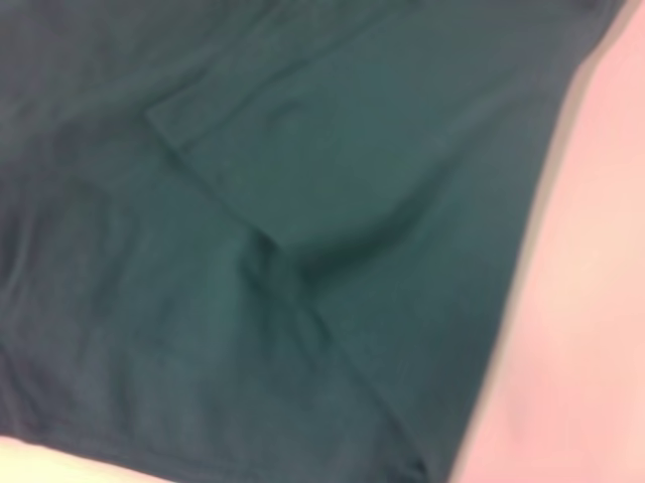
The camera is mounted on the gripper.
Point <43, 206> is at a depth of 25.8 cm.
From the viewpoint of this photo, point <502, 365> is 23.7 cm away.
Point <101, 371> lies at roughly 23.7 cm from the camera.
